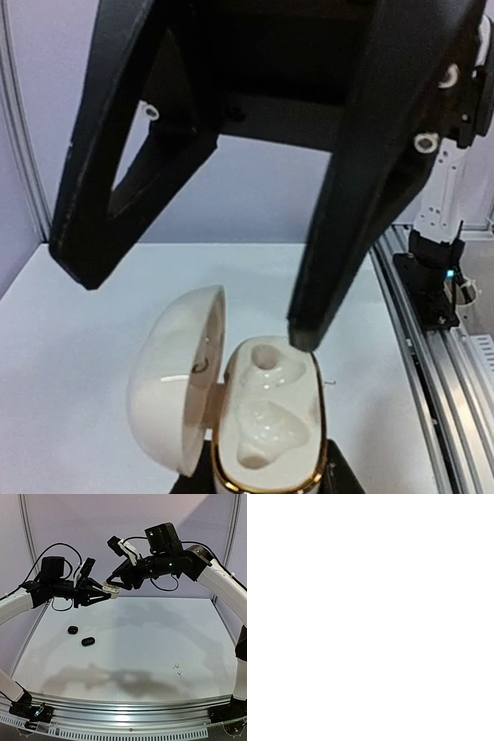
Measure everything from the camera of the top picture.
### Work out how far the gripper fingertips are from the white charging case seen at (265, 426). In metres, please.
0.028

